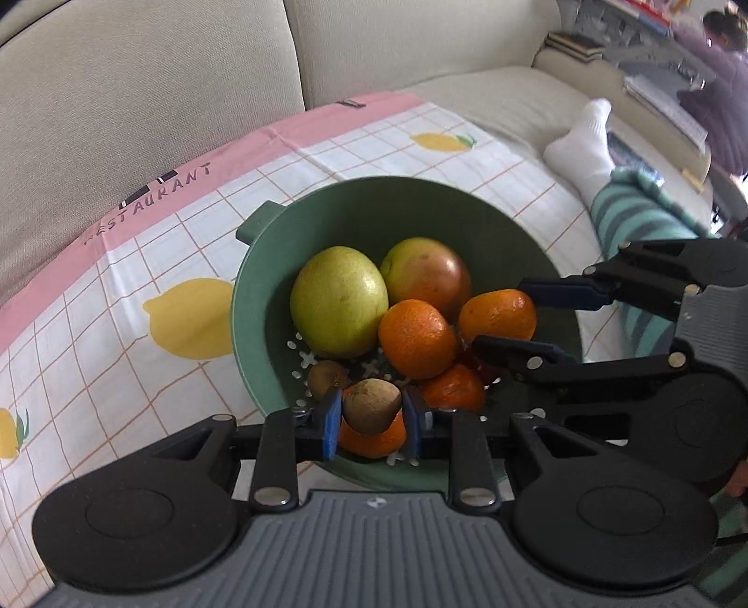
### Exceeds 4 cm in width: the small brown fruit at [372, 404]?
No

### Which has the lower depth value, the lemon-print cloth or the backrest at [354, 47]?
The lemon-print cloth

### Which of these is closer to the viewer: the green colander or the small brown fruit at [372, 404]?
The small brown fruit

